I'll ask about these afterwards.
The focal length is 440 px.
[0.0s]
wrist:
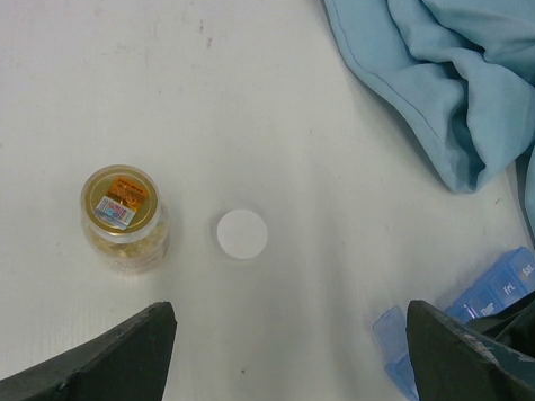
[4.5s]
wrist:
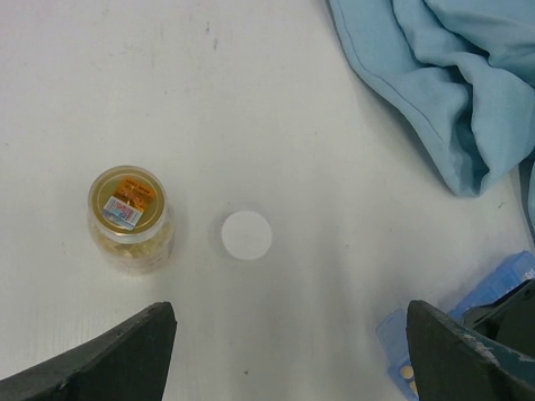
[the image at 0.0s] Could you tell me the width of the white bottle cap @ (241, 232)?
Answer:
Roughly 4.0 centimeters
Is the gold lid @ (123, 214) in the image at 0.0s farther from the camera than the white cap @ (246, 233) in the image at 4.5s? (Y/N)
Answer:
N
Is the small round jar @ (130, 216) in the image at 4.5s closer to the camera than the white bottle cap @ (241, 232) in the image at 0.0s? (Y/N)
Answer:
Y
